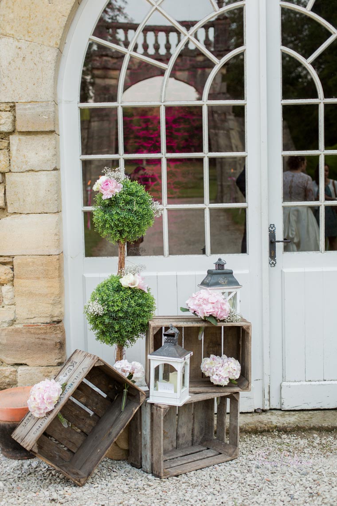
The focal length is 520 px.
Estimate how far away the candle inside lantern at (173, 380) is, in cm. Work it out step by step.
Endpoints: (175, 371), (174, 392)
Physical size ~ 11.1 cm
Apparent size = sqrt((175 - 174)**2 + (392 - 371)**2) = 21 px
Distance = focal length * physical size / apparent size = 520 * 11.1 / 21 = 274.9 cm
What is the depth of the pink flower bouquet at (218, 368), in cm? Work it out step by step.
Endpoints: (200, 368), (241, 368)
Physical size ~ 22.1 cm
Apparent size = 241 - 200 = 41 px
Distance = focal length * physical size / apparent size = 520 * 22.1 / 41 = 280.3 cm
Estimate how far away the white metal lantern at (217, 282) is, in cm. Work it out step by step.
Endpoints: (198, 285), (239, 312)
Physical size ~ 27.1 cm
Apparent size = sqrt((239 - 198)**2 + (312 - 285)**2) = 49 px
Distance = focal length * physical size / apparent size = 520 * 27.1 / 49 = 287.6 cm
